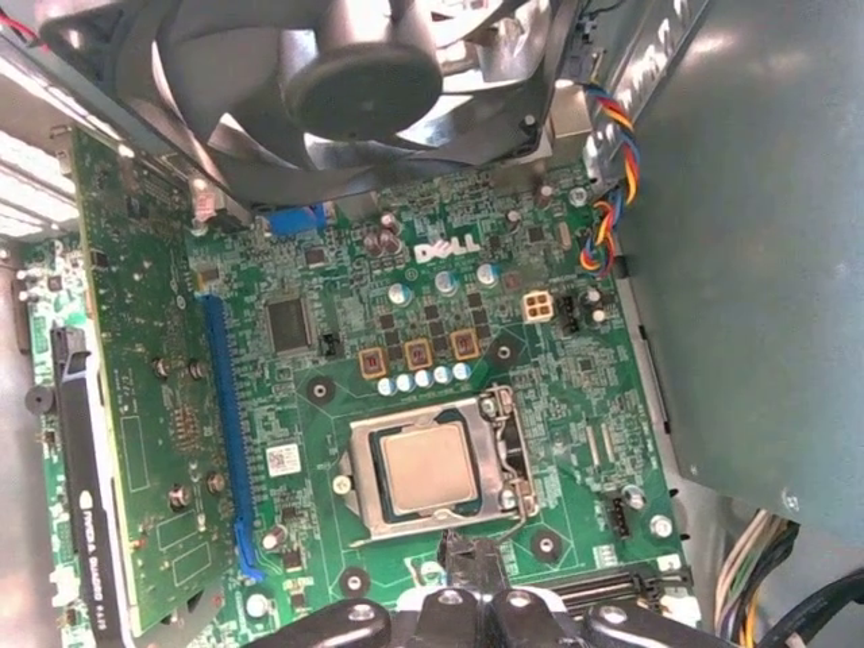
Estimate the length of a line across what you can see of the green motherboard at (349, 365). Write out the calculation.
Real size ≈ 18.1 cm
Edge pixels: (104, 395), (628, 332)
Size in pixels = √((628 − 104)² + (395 − 332)²) = 528 px
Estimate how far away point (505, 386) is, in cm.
20.6
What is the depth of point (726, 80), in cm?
12.6
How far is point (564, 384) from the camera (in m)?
0.210
